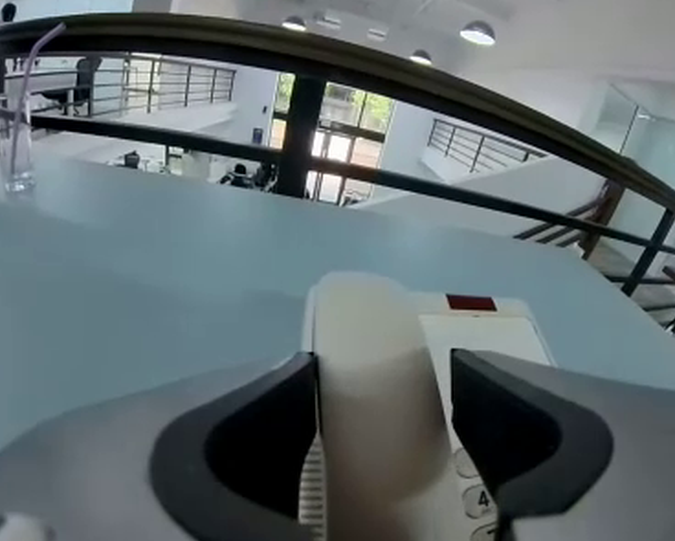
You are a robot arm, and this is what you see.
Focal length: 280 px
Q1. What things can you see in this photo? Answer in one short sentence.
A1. I can see a telephone, a gripper, a table, a clear glass with a straw, railings, ceiling lights and glass doors.

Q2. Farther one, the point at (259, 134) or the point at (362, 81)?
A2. The farther one is the point at (259, 134).

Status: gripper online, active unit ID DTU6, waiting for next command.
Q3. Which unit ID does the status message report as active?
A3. The active unit ID is DTU6.

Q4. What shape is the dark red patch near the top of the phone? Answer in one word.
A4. Rectangular

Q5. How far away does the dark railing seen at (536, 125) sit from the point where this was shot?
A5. Maybe 17.4 inches.

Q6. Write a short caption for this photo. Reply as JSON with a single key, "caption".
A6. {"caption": "A gripper reaching over a desk phone on a table beside a balcony railing"}

